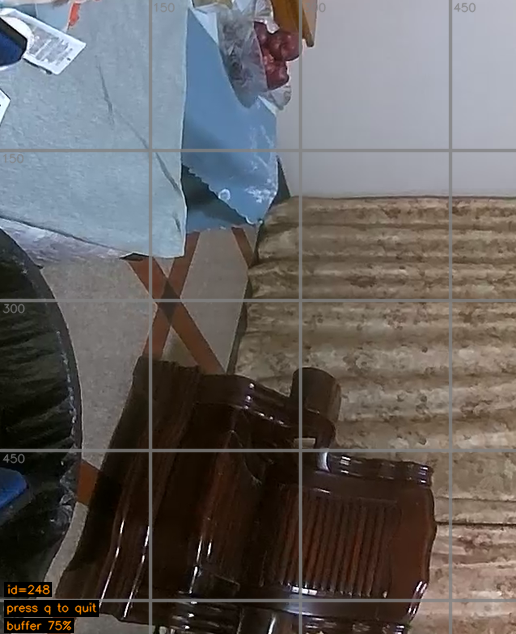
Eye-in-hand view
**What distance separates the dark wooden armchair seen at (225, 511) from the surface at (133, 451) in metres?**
Approx. 0.3 meters

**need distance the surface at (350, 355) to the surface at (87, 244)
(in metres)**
Approx. 2.0 meters

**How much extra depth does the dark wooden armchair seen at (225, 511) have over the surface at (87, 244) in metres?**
Approx. 0.9 meters

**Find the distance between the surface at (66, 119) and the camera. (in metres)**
Approx. 0.5 meters

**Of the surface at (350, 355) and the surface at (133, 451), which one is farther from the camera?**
The surface at (350, 355)

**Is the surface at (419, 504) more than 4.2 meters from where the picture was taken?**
No

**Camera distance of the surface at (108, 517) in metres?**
Approx. 1.4 meters

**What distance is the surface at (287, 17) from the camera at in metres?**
Approx. 1.5 meters

